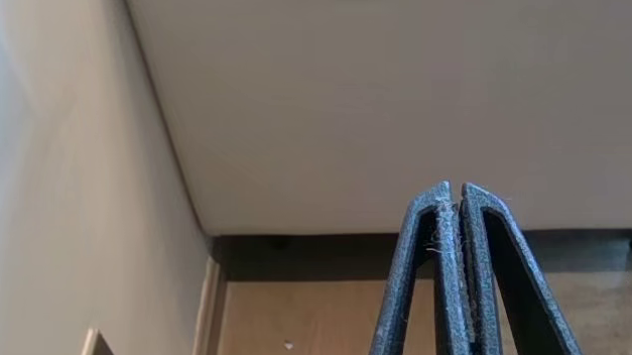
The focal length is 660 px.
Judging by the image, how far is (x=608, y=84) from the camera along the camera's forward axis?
788 mm

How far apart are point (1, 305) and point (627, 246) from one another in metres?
1.010

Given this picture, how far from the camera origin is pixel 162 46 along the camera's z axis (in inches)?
30.80

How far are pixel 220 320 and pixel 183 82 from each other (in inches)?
17.02

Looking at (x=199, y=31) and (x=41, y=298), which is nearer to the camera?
(x=41, y=298)

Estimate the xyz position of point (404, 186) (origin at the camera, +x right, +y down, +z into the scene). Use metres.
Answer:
(0.128, 0.013, 0.932)

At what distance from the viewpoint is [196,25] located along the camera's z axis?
29.96 inches

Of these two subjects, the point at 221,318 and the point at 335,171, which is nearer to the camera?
the point at 335,171

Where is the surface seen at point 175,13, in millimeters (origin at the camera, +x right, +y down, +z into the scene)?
(-146, -173, 752)

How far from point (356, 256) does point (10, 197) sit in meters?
0.736

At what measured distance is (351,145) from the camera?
2.890ft

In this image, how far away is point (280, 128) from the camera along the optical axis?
86.3 cm

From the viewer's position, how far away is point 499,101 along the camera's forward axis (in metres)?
0.817

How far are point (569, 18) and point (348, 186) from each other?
36.8 cm

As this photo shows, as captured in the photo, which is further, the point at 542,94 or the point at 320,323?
the point at 320,323

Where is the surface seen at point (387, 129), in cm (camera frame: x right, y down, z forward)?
(9.5, -6.0, 85.8)

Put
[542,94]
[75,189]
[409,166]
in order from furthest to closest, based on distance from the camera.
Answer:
1. [409,166]
2. [542,94]
3. [75,189]

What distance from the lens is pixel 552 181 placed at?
913mm

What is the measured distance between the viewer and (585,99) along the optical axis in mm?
808

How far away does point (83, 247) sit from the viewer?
0.617 meters

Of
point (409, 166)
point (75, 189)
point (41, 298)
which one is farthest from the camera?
point (409, 166)

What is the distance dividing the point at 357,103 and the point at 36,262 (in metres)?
0.429

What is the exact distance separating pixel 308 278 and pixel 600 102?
56.9 cm
